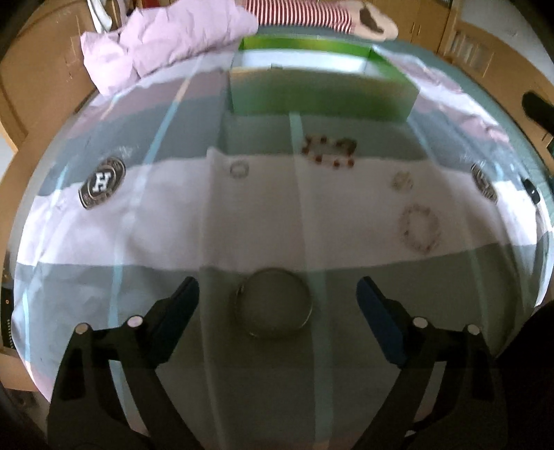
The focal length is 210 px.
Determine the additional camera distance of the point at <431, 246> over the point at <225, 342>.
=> 41 millimetres
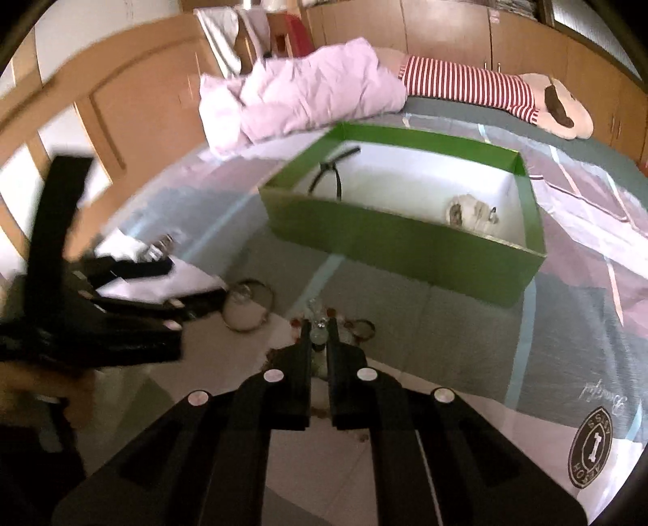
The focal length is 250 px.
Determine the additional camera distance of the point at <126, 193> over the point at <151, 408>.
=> 270 millimetres
